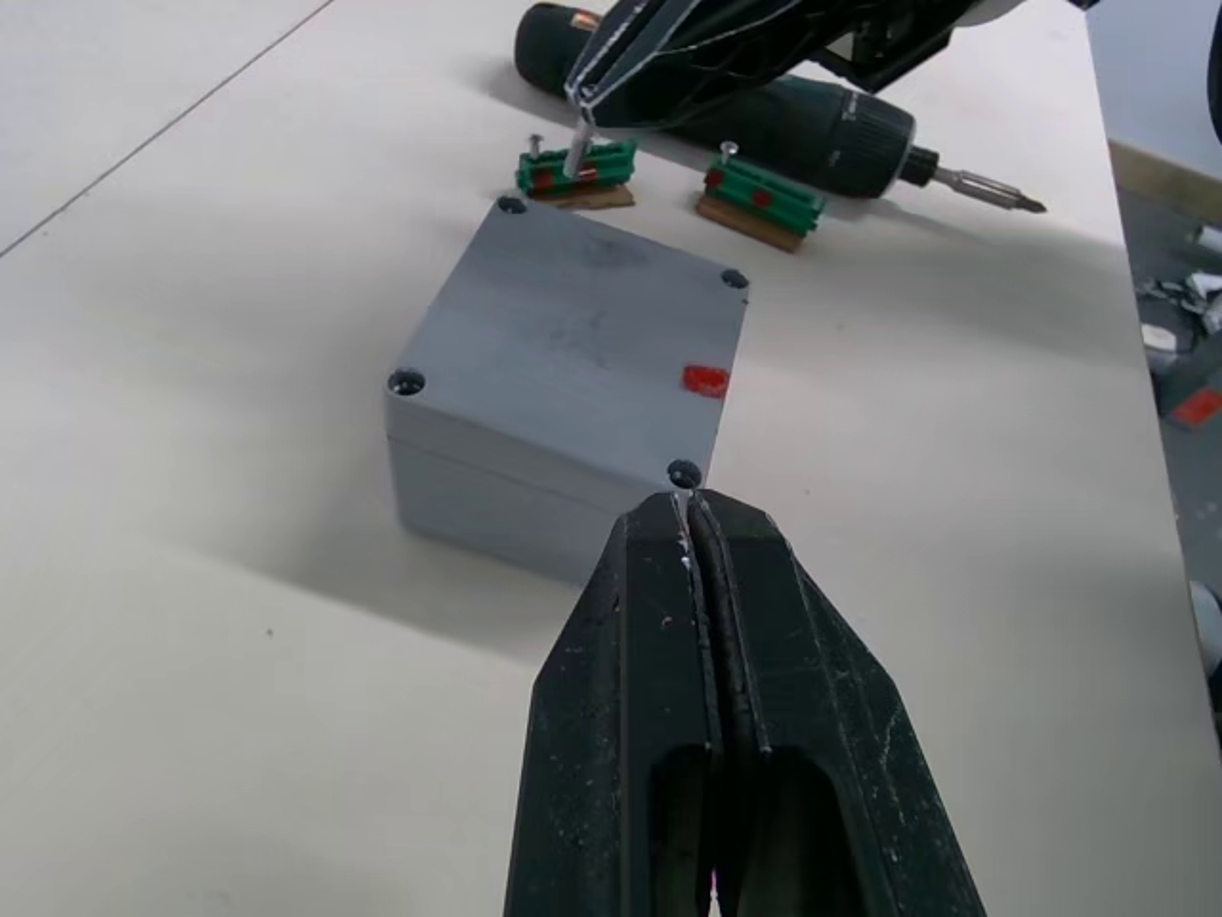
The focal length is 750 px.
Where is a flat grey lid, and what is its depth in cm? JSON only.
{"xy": [573, 331], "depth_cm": 17.2}
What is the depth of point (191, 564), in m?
0.182
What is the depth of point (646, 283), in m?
0.187
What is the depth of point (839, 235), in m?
0.319
